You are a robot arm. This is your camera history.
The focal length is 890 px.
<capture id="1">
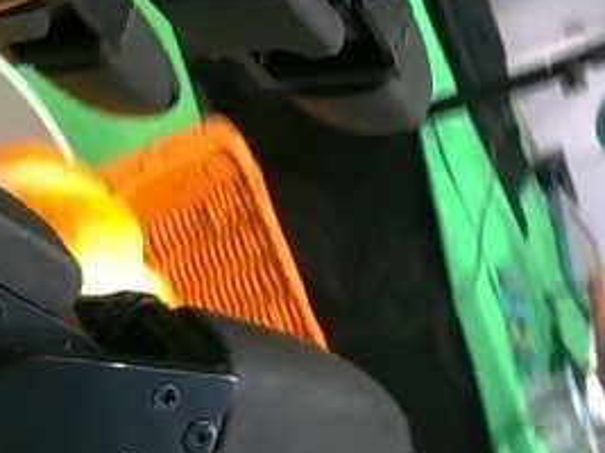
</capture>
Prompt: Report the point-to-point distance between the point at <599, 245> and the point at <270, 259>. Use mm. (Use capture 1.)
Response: 1748 mm

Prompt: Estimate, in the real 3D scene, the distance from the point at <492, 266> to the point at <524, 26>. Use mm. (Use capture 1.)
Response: 1079 mm

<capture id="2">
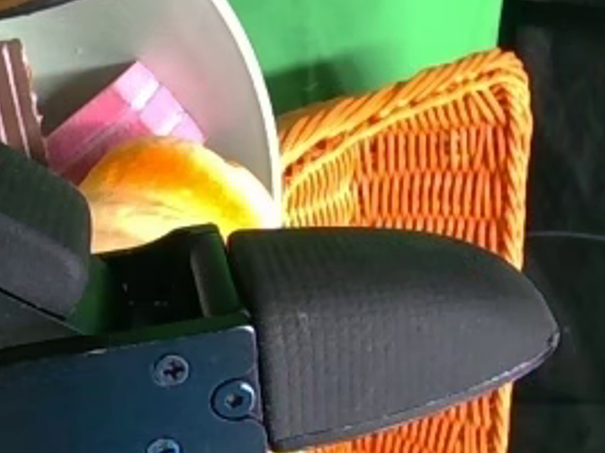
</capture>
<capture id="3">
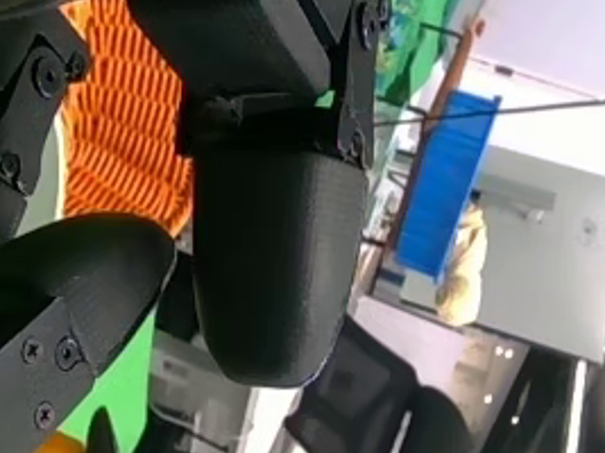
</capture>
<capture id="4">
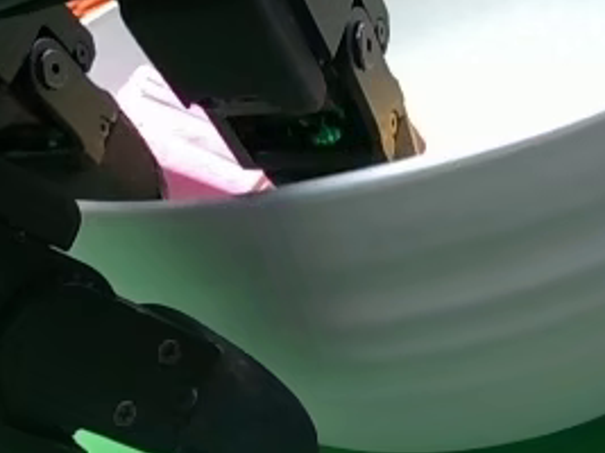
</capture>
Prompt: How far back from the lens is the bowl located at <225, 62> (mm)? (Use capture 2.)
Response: 252 mm

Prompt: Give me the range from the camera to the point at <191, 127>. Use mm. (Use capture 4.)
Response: 228 mm

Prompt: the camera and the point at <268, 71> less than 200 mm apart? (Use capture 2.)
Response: No

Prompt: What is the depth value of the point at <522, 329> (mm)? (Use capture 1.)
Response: 1130 mm

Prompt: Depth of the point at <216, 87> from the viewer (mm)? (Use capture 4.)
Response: 124 mm

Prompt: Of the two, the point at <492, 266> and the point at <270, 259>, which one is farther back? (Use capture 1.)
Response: The point at <492, 266>

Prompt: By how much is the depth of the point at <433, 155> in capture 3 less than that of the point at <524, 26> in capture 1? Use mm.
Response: 816 mm

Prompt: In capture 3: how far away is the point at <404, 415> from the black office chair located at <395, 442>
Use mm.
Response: 83 mm

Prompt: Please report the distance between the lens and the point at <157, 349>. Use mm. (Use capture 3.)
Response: 1573 mm

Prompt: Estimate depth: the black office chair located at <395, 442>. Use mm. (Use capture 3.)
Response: 2210 mm

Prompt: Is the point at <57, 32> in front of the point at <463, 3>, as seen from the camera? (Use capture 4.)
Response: Yes

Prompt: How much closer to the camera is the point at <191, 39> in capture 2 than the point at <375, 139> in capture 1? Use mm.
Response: 721 mm

